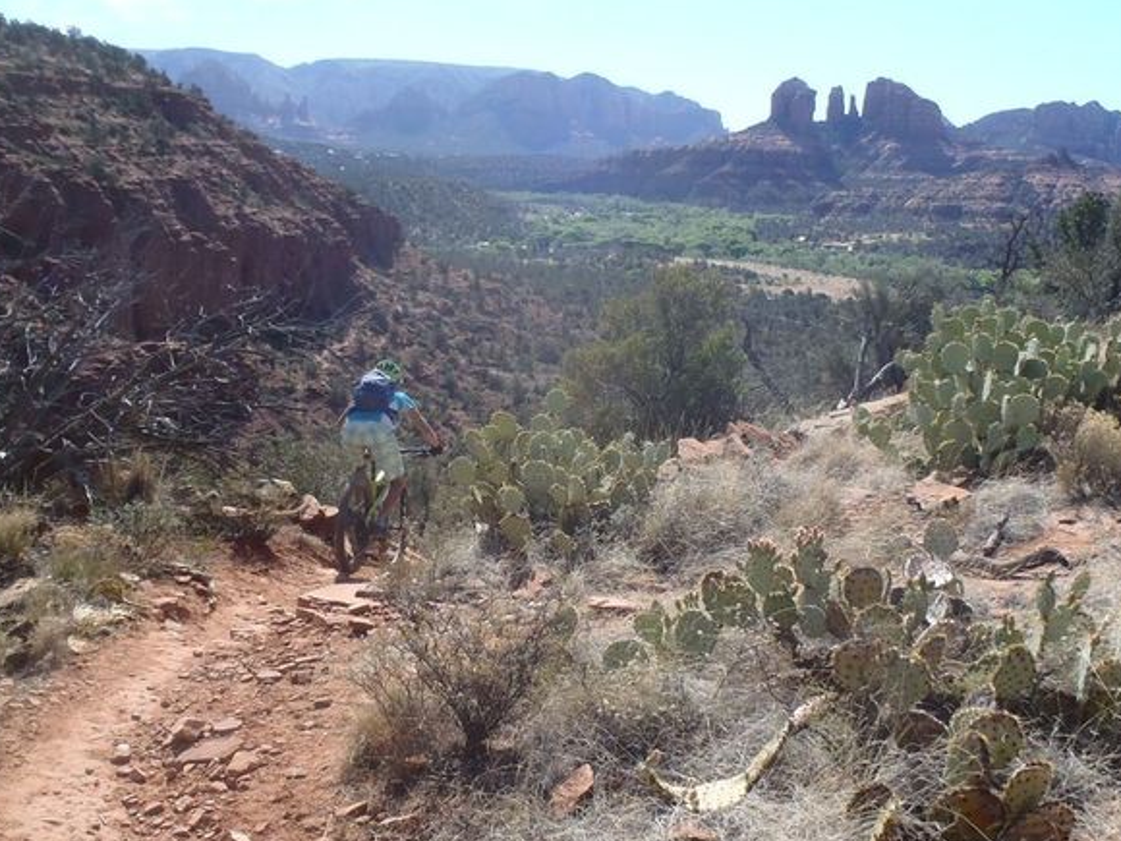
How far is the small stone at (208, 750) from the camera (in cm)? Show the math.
Edges: (176, 756), (241, 744)
True size ~ 27.7 cm
Size in the image = sqrt((241 - 176)**2 + (756 - 744)**2) = 66 px
Focal length ~ 1040 px
Distance = focal length * true size / size in the image = 1040 * 27.7 / 66 = 436.5 cm
